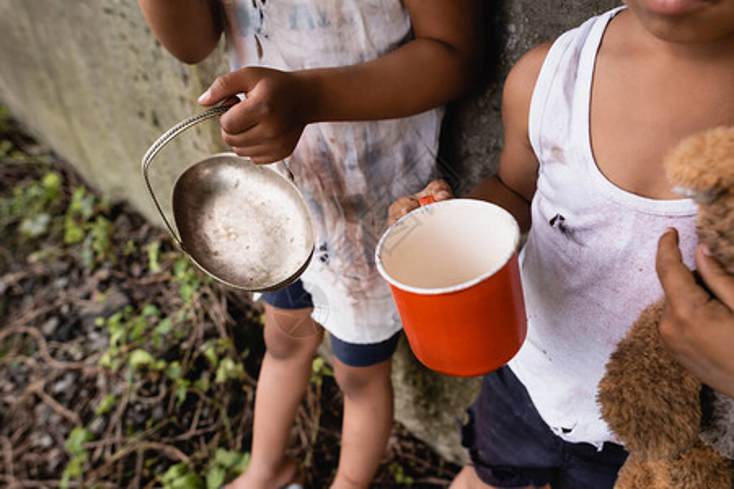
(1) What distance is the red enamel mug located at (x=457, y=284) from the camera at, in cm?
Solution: Maybe 62.0 centimeters.
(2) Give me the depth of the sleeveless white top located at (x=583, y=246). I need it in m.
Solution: Depth: 0.600 meters.
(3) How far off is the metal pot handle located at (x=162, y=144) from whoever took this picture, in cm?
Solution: 64.9 centimeters.
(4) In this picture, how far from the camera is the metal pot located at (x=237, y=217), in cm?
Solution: Roughly 76.3 centimeters from the viewpoint.
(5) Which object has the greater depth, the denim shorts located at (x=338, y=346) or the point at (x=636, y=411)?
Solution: The denim shorts located at (x=338, y=346).
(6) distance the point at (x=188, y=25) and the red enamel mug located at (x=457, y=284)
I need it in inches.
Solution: Approximately 14.7 inches.
